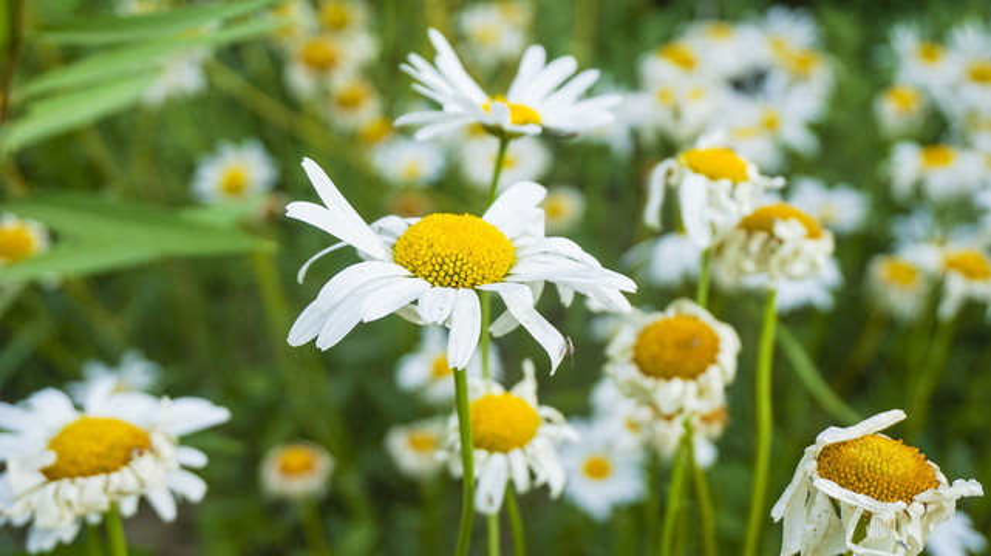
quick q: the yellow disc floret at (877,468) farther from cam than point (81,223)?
No.
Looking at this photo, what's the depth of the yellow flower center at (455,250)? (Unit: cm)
24.2 centimetres.
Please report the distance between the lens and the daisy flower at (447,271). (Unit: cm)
24.2 centimetres.
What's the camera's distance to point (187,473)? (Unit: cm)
30.7 centimetres.
